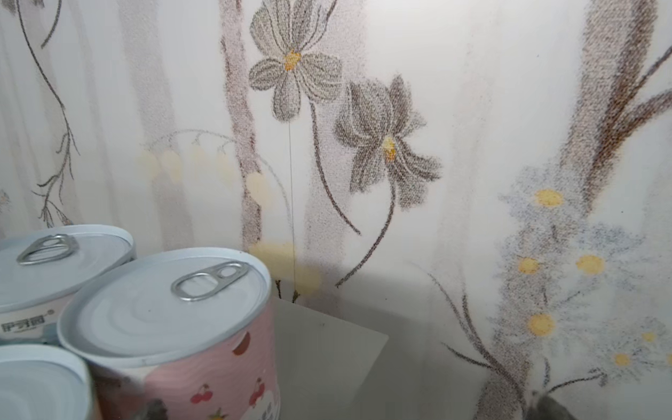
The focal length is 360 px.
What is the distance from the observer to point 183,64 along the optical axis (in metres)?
0.367

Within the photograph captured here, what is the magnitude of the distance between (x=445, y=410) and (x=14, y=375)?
339mm

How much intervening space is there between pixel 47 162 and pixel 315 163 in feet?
1.368

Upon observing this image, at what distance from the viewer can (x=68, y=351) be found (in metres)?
0.115

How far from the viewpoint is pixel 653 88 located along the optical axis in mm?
217

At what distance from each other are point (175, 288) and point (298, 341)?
0.281 ft

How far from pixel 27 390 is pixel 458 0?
29.1 centimetres

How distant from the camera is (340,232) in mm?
344

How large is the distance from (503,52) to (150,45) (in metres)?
0.337

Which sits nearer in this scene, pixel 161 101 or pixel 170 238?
pixel 161 101

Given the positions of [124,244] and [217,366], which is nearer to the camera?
[217,366]

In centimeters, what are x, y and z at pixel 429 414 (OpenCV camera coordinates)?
(9.4, 19.1, 35.4)

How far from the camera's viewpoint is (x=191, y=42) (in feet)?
1.171

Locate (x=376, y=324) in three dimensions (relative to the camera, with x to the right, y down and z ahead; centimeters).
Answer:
(4.1, 10.6, 35.5)

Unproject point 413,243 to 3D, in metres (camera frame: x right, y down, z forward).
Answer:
(0.069, 0.028, 0.315)

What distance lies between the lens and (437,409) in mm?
348

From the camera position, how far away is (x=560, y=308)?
0.906 ft

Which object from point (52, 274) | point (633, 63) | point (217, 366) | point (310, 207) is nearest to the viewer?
point (217, 366)

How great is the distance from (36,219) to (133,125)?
0.285 metres

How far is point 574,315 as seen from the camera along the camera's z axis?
0.273 metres

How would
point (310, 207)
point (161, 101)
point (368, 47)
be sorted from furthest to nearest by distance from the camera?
point (161, 101)
point (310, 207)
point (368, 47)

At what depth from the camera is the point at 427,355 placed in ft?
1.110

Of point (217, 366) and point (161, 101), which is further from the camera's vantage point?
point (161, 101)
